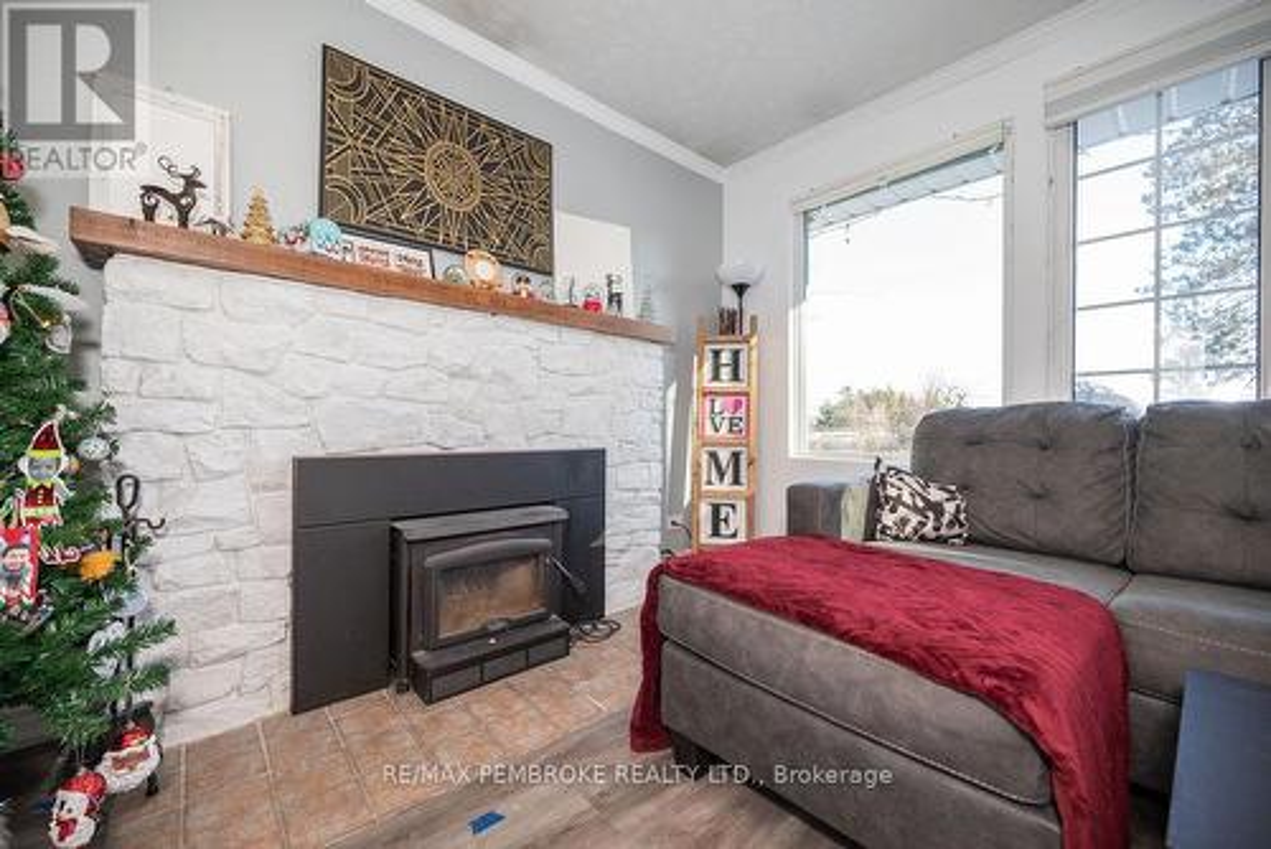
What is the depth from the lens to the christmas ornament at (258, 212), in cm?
163.6
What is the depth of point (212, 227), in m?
1.590
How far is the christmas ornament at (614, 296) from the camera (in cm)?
273.6
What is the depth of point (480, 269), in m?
2.186
